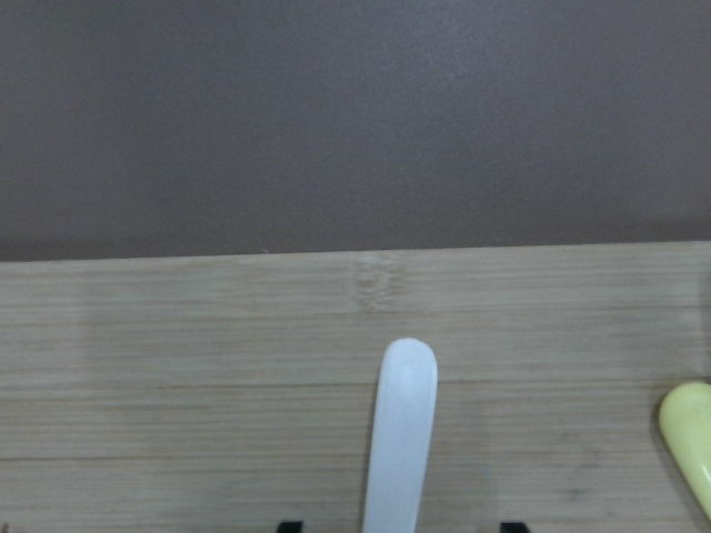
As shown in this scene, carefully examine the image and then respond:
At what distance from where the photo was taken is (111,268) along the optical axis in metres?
0.17

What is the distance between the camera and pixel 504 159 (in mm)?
175

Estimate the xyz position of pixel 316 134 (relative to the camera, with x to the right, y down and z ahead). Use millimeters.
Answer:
(-14, -45, 177)

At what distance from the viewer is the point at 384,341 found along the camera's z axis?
16.2cm

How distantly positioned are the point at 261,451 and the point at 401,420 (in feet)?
0.16

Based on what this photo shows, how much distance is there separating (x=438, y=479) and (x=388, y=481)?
2.4 centimetres

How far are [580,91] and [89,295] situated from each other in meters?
0.18

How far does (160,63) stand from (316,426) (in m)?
0.13

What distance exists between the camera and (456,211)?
0.577ft

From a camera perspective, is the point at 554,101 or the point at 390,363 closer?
the point at 390,363

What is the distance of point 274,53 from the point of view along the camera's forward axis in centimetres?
17.7

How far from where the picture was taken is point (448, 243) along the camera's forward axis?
0.18 meters

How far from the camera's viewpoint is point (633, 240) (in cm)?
17.5

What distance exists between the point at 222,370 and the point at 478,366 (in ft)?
0.27

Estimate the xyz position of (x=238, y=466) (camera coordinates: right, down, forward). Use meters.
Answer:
(-0.038, 0.065, 0.164)

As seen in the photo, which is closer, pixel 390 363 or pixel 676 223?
pixel 390 363

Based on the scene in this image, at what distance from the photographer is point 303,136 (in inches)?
6.96

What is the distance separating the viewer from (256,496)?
0.16 meters

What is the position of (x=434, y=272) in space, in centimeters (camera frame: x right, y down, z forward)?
(2.5, 0.2, 16.2)

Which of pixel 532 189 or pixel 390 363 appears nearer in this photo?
pixel 390 363

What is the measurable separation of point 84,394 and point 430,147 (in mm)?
140
